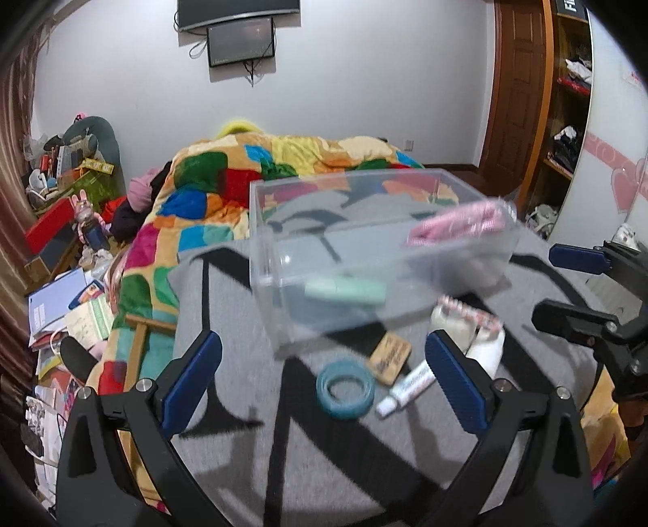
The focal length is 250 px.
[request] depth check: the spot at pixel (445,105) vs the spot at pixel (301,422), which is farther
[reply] spot at pixel (445,105)
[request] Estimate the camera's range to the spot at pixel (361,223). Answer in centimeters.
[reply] 32.3
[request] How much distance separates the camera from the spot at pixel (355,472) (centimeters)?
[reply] 11.2
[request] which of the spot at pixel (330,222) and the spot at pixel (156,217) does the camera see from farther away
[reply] spot at pixel (156,217)
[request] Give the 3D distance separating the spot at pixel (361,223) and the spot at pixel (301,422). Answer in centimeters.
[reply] 24.9
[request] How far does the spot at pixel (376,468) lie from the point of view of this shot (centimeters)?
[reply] 11.3
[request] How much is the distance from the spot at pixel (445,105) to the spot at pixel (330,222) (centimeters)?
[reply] 210.5
